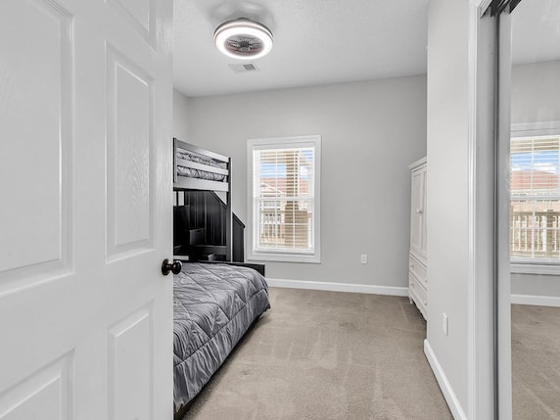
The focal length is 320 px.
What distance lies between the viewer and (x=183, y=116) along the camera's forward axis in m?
4.72

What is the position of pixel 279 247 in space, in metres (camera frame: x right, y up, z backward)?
(0.00, -0.53, -4.58)

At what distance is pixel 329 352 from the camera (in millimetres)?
2517

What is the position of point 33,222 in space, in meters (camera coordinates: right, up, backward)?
(-0.53, -0.03, -0.69)

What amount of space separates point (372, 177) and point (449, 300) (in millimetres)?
2445

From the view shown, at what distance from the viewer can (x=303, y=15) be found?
2727 millimetres

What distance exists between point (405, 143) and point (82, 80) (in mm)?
3884

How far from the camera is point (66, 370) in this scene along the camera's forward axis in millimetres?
778

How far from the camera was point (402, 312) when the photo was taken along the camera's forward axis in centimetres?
341

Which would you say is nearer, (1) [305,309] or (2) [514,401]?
(2) [514,401]

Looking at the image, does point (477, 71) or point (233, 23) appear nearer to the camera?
point (477, 71)

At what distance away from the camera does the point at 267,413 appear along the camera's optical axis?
180 centimetres

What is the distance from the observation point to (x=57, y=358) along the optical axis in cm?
74

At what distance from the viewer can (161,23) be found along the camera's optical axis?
3.93 ft

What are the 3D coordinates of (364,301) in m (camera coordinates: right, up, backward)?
(1.01, -1.08, -3.84)

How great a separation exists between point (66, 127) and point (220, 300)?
1859 millimetres

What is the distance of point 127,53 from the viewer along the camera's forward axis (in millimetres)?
990

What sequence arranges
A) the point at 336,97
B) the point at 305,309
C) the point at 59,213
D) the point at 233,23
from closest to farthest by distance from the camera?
the point at 59,213 → the point at 233,23 → the point at 305,309 → the point at 336,97

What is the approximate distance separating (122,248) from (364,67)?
361 cm

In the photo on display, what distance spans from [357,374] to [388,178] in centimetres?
260

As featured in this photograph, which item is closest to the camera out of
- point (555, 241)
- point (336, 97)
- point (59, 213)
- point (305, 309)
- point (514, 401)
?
point (59, 213)

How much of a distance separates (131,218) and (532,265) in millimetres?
1508

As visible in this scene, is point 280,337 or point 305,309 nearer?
point 280,337
